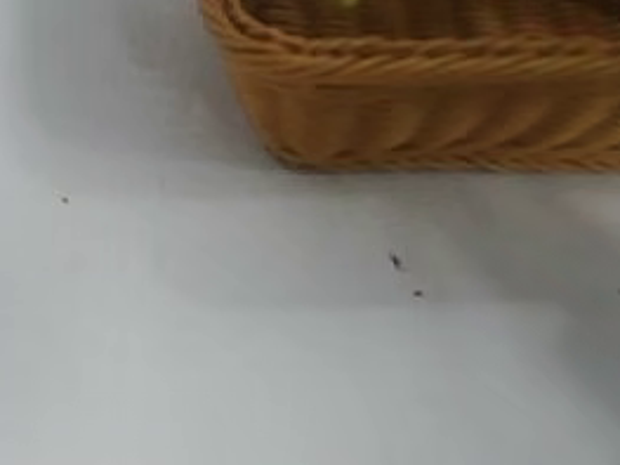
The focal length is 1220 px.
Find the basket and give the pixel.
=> (475, 105)
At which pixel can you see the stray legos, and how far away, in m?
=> I can't spot any stray legos.
